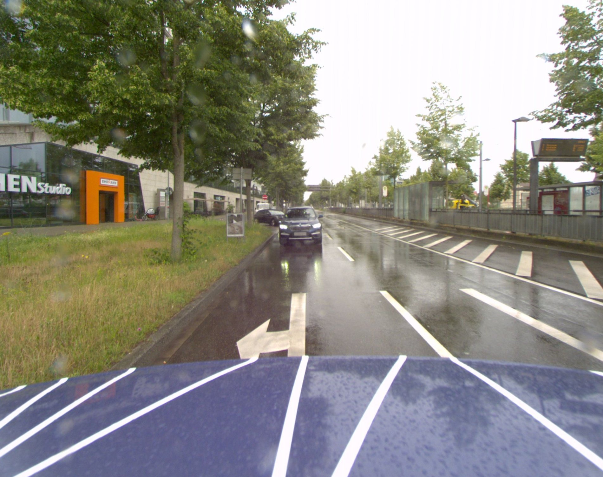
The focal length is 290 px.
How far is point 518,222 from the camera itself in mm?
10780

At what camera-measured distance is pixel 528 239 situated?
404 inches

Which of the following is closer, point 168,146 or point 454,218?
point 168,146

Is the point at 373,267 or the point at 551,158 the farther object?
the point at 551,158

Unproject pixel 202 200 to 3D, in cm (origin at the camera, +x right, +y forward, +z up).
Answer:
(-1515, 4411, 593)

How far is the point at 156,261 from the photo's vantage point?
25.5 feet

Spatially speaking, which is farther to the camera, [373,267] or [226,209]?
[226,209]

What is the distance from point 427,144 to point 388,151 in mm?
9852

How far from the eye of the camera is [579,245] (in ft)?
27.5

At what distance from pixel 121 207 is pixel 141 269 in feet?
72.7

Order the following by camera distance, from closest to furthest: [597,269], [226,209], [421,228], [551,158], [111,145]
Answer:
1. [111,145]
2. [597,269]
3. [551,158]
4. [421,228]
5. [226,209]

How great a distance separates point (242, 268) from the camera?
25.5 ft

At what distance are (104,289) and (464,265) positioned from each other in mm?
8234

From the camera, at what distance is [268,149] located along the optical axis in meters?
16.3

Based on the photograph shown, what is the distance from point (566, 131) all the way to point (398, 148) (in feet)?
58.0

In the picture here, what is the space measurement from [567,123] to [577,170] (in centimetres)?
3015

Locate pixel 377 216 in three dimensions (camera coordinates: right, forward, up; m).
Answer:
(8.63, 32.38, 2.60)

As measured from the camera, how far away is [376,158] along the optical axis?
26.8 metres

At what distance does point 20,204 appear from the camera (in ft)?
130

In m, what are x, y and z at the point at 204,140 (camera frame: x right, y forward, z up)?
(-2.97, 8.62, 3.00)

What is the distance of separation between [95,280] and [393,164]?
75.7ft

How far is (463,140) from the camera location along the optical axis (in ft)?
51.0

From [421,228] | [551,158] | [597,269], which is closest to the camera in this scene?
[597,269]
